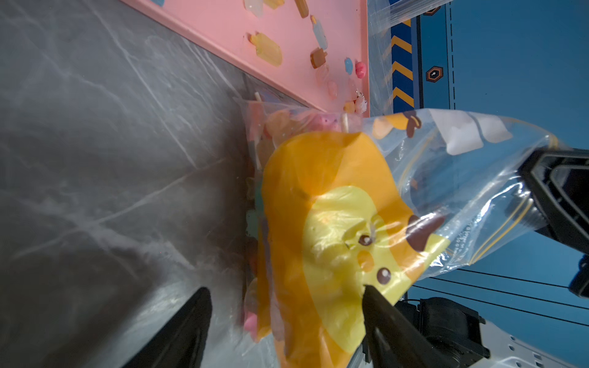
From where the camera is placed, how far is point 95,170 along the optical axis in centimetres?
8.3

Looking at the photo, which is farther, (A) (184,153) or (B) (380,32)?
(B) (380,32)

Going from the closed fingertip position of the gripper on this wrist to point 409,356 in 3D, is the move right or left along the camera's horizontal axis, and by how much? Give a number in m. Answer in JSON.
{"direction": "right", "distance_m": 0.037}

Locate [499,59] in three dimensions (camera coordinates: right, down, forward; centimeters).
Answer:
(55.6, -29.9, 54.1)

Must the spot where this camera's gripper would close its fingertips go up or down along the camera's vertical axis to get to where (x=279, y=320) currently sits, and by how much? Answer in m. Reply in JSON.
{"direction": "down", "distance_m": 0.018}

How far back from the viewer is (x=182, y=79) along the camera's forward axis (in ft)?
0.366

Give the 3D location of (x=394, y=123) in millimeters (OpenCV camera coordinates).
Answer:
(61, -31, 118)

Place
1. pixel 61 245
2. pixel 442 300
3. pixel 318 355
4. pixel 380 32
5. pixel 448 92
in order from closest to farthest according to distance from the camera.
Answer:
pixel 61 245
pixel 318 355
pixel 442 300
pixel 380 32
pixel 448 92

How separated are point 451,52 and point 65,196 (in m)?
0.847

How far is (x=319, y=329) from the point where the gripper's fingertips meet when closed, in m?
0.021

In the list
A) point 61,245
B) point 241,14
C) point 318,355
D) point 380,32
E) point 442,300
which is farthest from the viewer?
point 380,32

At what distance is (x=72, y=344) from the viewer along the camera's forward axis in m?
0.076

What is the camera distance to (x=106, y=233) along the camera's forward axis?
85mm

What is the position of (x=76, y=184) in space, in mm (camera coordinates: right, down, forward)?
(-80, 1, 78)

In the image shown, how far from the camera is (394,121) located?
0.118m

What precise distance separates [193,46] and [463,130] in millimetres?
174

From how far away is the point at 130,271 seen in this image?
9.1 cm

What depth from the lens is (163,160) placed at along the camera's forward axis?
0.103 metres

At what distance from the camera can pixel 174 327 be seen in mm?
69

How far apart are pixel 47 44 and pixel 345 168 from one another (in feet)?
0.408

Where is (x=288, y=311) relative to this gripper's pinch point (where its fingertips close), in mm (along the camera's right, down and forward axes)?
(0, 10, 7)

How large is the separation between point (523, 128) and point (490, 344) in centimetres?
34.8

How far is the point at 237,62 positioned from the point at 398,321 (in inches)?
6.15

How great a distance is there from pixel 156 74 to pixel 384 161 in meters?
0.123

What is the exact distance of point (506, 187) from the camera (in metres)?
0.138

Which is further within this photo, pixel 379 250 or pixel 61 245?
pixel 379 250
